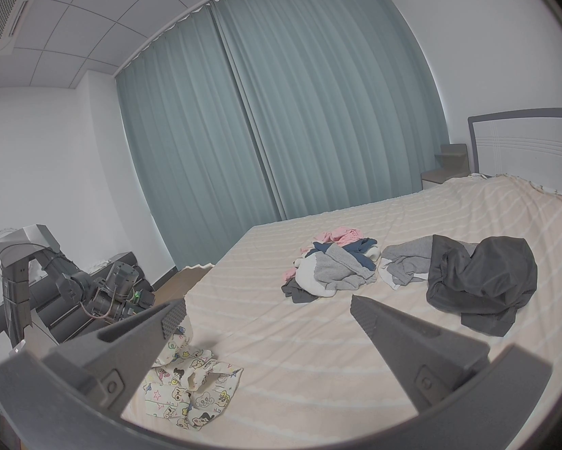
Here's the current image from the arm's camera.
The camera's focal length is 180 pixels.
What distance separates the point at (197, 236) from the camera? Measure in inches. About 77.1 in.
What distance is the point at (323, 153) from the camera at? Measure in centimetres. Close to 140.2 cm.
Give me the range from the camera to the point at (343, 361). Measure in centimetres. That's 34.4 cm.
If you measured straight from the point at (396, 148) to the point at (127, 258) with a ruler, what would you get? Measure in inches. Around 113.5 in, point to point.
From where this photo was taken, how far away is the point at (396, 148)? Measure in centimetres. I'd estimate 128.9 cm.
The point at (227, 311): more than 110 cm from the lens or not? no
